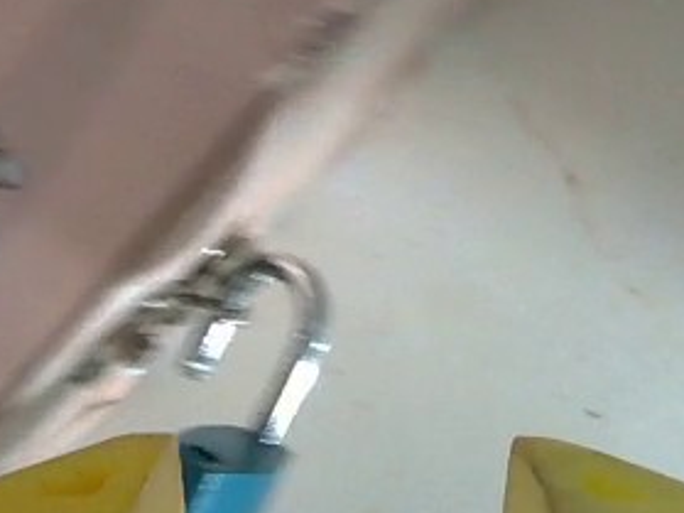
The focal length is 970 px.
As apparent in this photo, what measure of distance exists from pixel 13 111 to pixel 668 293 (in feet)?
0.393

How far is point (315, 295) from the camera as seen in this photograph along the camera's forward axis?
0.667ft

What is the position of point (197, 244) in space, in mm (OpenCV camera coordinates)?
(-17, -2, 115)

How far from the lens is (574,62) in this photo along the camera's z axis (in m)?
0.168

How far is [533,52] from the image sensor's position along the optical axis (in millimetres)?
170

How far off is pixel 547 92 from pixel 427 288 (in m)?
0.047

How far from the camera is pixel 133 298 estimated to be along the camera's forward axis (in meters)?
0.118

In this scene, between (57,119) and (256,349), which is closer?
(57,119)

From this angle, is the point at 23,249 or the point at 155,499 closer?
the point at 155,499

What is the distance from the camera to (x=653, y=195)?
0.562 ft

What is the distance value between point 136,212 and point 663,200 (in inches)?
4.00

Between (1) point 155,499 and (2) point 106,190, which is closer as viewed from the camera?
(1) point 155,499

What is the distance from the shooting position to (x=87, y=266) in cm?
11.4

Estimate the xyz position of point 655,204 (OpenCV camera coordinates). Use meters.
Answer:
(0.056, -0.009, 0.172)

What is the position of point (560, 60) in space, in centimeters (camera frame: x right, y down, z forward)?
(3.9, -3.5, 16.9)

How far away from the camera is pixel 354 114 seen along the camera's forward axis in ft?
0.611

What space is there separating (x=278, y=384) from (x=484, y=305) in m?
0.049

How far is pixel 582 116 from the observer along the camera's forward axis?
0.560 ft

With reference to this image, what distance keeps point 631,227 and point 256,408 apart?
0.305 ft

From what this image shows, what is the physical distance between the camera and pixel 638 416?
187 mm

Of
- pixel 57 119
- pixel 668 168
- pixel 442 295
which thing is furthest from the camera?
pixel 442 295

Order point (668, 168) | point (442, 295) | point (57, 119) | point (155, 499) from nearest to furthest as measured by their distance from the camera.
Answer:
point (155, 499), point (57, 119), point (668, 168), point (442, 295)

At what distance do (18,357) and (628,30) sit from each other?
0.111 metres
